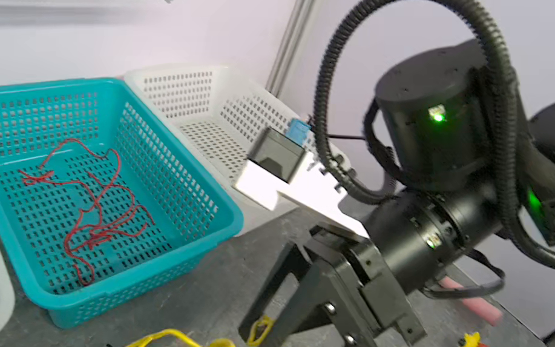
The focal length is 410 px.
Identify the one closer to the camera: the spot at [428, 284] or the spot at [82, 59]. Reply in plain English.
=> It's the spot at [428, 284].
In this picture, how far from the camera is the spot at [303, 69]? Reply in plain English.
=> I'd say 39.7 inches.
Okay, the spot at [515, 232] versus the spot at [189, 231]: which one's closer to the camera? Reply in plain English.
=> Should be the spot at [515, 232].
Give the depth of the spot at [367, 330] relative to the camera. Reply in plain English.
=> The spot at [367, 330] sits about 9.7 inches away.
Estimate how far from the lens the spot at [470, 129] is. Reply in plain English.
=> Around 9.8 inches.
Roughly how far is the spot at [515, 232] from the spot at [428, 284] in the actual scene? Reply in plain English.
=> Around 2.3 inches.
